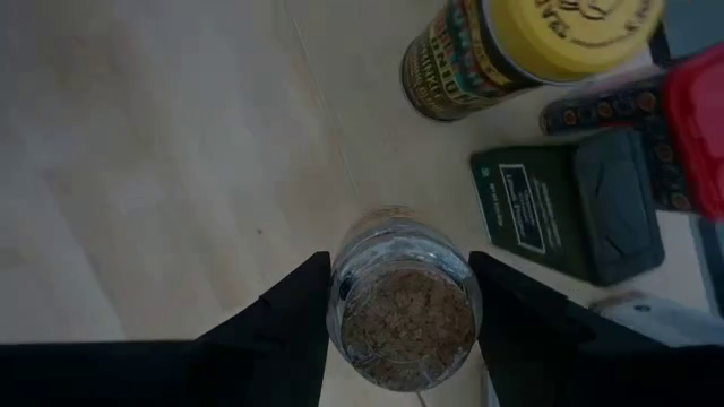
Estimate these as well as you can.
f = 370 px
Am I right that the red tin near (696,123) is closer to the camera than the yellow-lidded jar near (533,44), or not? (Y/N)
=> N.
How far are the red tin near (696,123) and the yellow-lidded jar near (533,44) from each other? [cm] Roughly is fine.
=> 8
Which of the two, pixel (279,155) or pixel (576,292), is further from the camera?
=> pixel (279,155)
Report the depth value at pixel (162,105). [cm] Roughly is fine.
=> 32
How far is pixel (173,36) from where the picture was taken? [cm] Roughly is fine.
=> 31
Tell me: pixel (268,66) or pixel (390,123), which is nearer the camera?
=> pixel (390,123)
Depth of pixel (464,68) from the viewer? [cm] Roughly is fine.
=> 13
